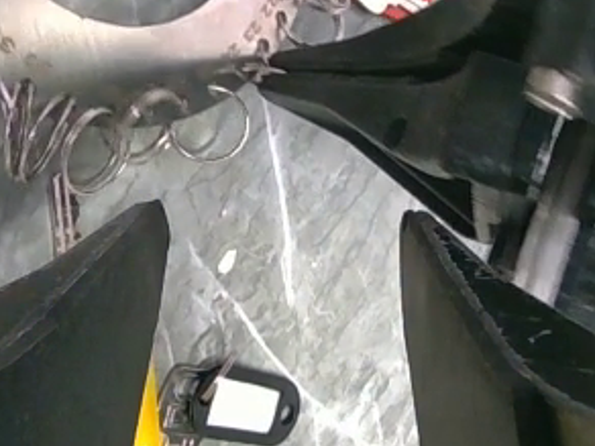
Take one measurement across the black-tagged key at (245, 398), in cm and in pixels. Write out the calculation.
True size ~ 2.3 cm
Edges: (236, 442), (253, 368)
Apparent size = sqrt((253 - 236)**2 + (442 - 368)**2) = 76 px
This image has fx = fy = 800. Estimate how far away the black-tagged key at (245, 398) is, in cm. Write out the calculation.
Depth = focal length * true size / apparent size = 800 * 2.3 / 76 = 24.2 cm
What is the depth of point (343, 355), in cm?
28.5
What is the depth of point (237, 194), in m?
0.248
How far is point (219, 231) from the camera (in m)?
0.244
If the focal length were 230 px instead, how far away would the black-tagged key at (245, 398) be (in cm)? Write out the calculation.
Depth = focal length * true size / apparent size = 230 * 2.3 / 76 = 7.0 cm
